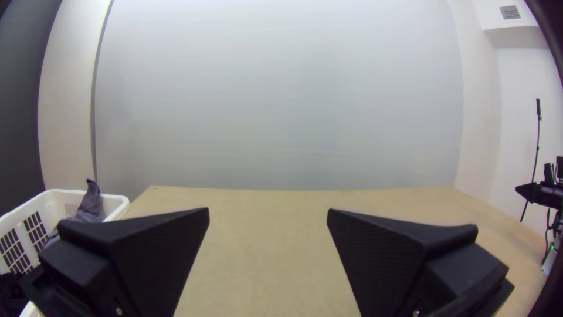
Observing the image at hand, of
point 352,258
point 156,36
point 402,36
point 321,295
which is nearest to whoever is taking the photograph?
point 352,258

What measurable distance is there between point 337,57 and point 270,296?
0.705m

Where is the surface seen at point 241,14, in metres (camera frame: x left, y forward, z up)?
(0.084, 0.538, 0.488)

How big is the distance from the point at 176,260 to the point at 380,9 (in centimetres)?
96.8

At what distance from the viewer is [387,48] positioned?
0.609 meters

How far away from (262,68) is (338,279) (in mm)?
600

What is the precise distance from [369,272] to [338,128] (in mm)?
671

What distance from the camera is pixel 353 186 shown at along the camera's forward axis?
0.750 m

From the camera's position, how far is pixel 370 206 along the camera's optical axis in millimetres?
407

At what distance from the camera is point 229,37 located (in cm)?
55.8

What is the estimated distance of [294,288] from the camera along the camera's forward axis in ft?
0.650

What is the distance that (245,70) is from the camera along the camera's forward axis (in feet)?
1.953

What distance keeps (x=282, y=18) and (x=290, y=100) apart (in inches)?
11.48

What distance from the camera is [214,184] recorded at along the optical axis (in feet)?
2.227

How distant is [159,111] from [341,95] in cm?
62.9

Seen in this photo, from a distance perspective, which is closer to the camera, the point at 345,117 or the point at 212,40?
the point at 212,40

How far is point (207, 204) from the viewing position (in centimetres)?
37.9

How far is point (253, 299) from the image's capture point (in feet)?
0.585

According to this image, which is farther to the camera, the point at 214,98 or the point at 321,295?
the point at 214,98

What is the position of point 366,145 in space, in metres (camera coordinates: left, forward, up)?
(-0.384, 0.713, 0.064)

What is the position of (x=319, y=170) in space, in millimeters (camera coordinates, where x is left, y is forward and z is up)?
(-190, 713, -29)

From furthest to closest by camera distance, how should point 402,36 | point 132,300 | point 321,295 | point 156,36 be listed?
point 402,36 > point 156,36 > point 321,295 > point 132,300
